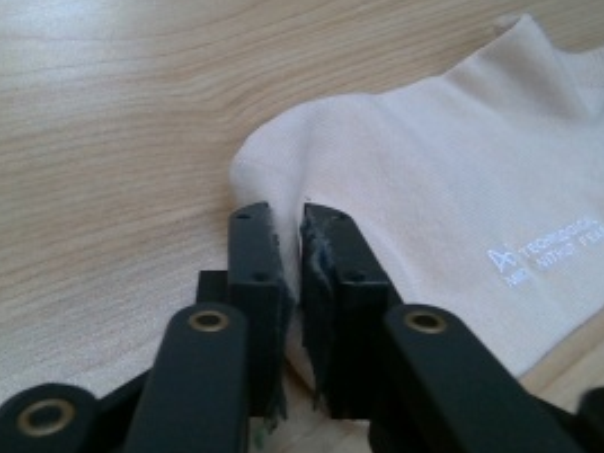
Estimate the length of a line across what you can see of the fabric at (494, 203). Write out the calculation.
True size ≈ 8.3 cm
Opposite edges: (411, 86), (580, 322)
Apparent size = √((580 - 411)² + (322 - 86)²) = 290 px
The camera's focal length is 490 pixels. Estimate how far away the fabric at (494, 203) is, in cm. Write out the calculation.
Distance = focal length × true size / apparent size = 490 × 8.3 / 290 = 14.0 cm
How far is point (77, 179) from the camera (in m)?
0.119
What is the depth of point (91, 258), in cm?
10.9
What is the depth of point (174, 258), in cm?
11.3
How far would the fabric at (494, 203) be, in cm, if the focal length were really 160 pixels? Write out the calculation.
Distance = focal length × true size / apparent size = 160 × 8.3 / 290 = 4.6 cm
